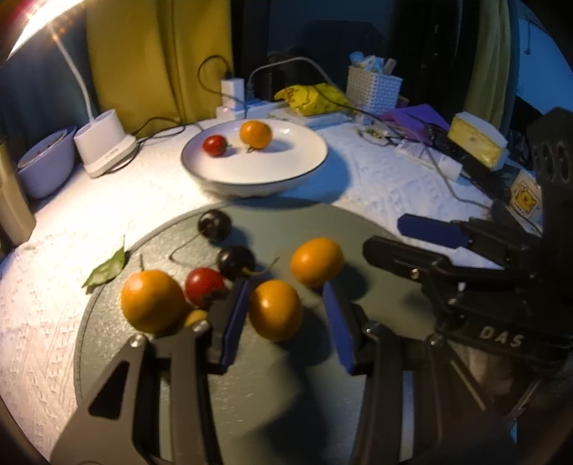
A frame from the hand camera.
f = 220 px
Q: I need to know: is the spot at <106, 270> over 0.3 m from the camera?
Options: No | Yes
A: No
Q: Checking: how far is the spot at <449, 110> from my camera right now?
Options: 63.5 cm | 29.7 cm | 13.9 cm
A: 63.5 cm
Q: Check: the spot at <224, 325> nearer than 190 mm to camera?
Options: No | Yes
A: Yes
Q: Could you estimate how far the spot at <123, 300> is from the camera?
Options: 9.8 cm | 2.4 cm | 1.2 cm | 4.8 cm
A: 9.8 cm
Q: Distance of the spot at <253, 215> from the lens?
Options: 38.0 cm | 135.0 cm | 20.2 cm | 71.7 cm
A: 20.2 cm
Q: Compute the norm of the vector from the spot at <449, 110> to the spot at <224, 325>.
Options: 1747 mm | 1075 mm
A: 1075 mm
